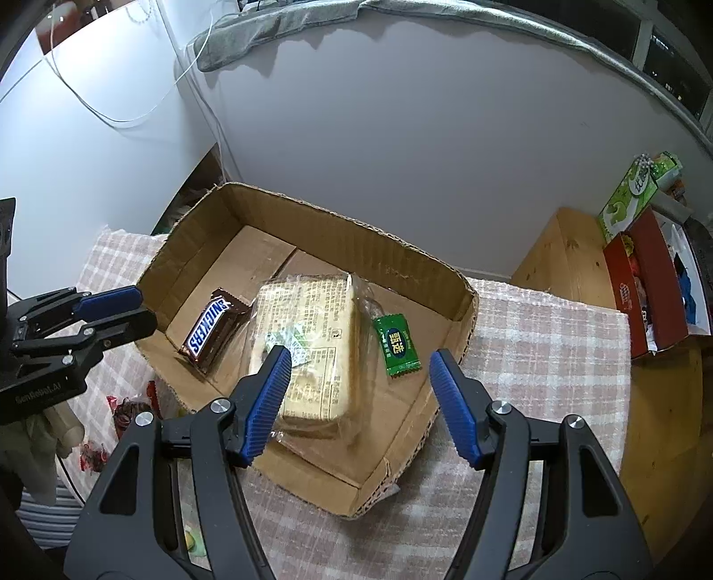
Looking at this photo, what's the depth of the open cardboard box at 415,263? Tell me briefly.
I'd estimate 18.8 cm.
Say how far the surface at 490,207 is from the surface at 436,245. Tell me briefly.
Around 23.8 cm, point to point.
What distance is the pink checked cloth at 548,339 from the camera at? Tell me briefly.
Roughly 19.7 cm.
How far is the open cardboard box at 415,263 away from the pink checked cloth at 548,339? Tell me briefly.
Approximately 14.4 cm.
Please estimate how far the surface at 224,279 lies from the surface at 482,151. Tell me briefly.
56.1 cm or so.
